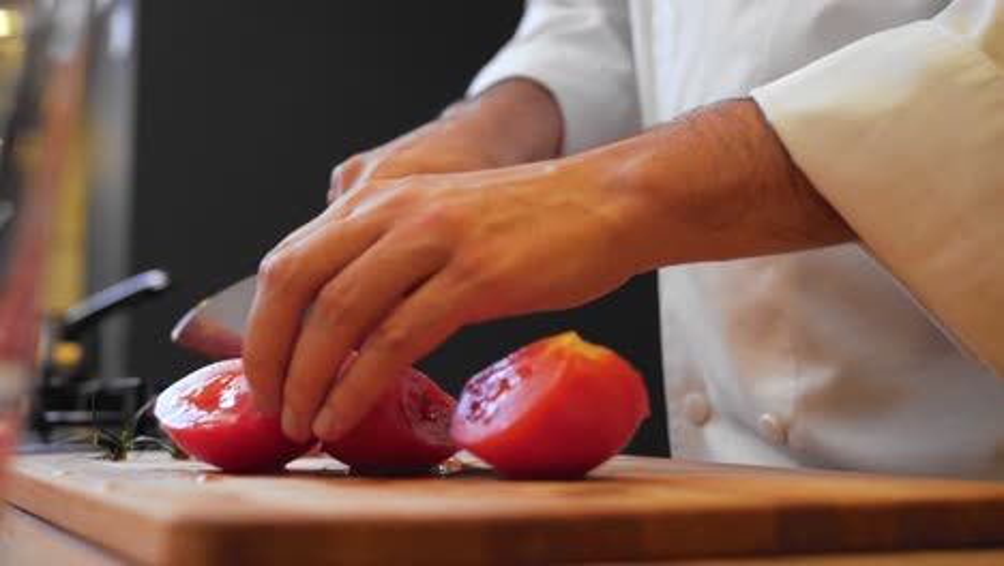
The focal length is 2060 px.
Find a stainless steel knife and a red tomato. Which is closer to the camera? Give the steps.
Stainless steel knife: at (217, 322), depth ~ 95.4 cm
Red tomato: at (552, 408), depth ~ 68.8 cm
Depths: 68.8 < 95.4
Closer to the camera: red tomato
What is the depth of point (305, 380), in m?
0.716
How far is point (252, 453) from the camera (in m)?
0.752
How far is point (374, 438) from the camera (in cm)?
74.3
